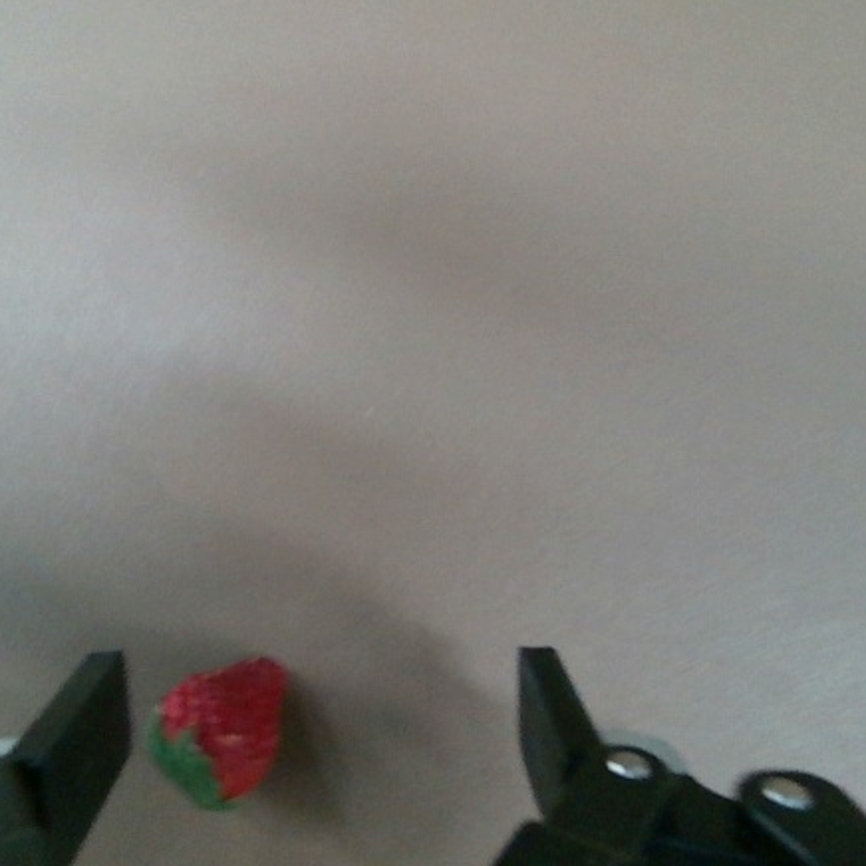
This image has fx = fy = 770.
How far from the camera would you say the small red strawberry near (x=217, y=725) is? approximately 180 mm
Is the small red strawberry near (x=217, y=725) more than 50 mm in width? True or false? false
